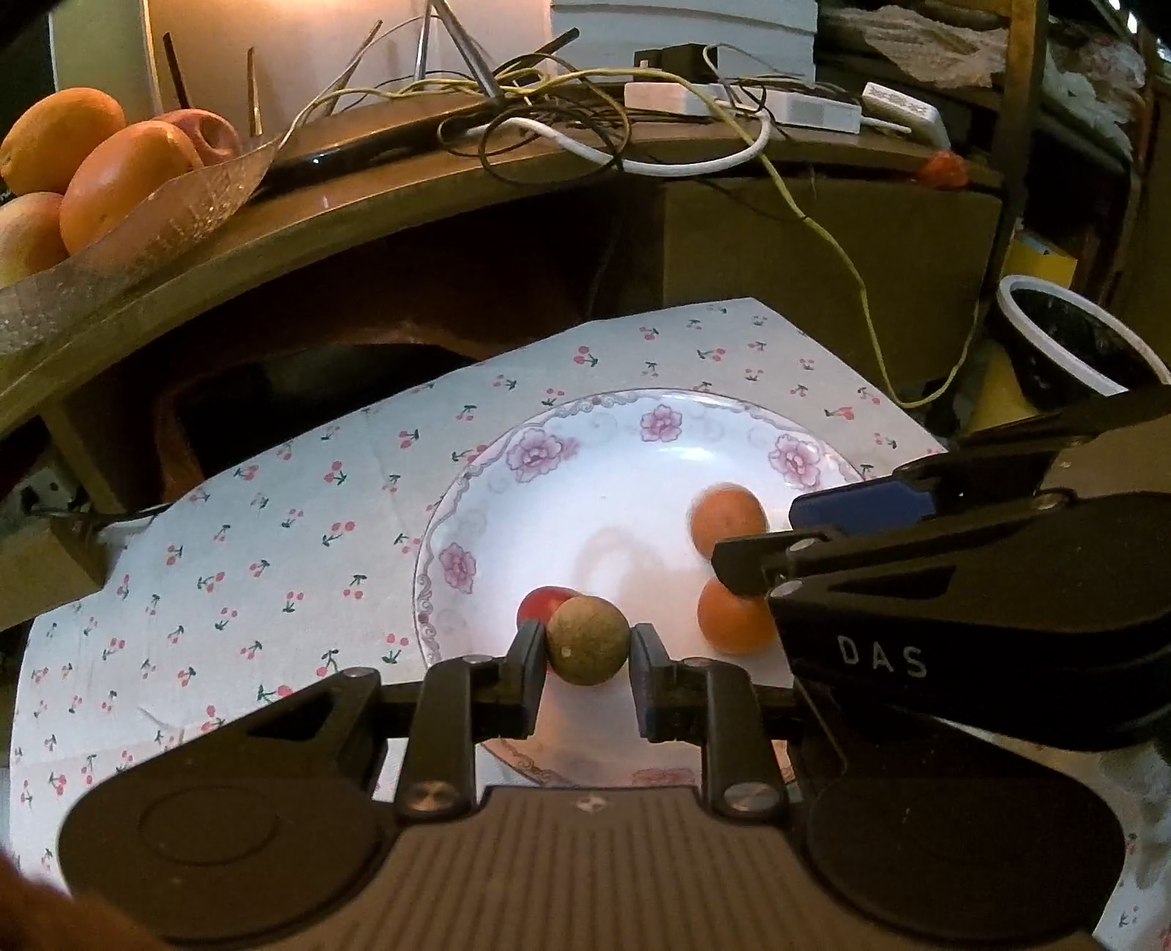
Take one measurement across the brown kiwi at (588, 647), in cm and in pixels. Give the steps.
Actual size ≈ 2.4 cm
Edge pixels: (588, 595), (588, 685)
Size in pixels = 685 − 595 = 90 px
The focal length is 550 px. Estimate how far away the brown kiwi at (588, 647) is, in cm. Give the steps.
Depth = focal length × actual size / size in pixels = 550 × 2.4 / 90 = 14.7 cm
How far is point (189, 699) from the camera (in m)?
0.184
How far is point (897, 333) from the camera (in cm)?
43.7
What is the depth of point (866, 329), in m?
0.423
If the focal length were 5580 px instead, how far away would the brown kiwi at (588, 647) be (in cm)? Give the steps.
Depth = focal length × actual size / size in pixels = 5580 × 2.4 / 90 = 148.8 cm
